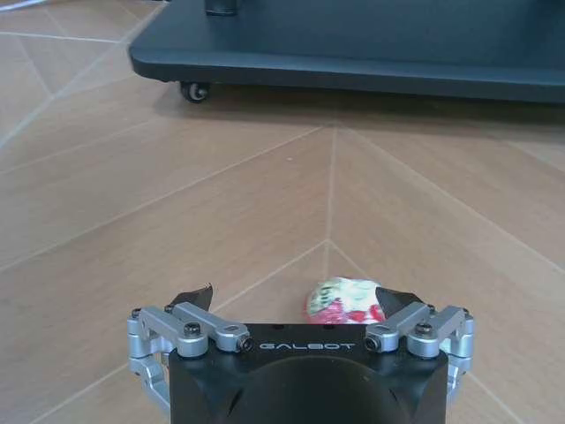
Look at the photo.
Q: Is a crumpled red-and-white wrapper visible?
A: yes
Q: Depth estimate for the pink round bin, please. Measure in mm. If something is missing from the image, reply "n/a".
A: n/a
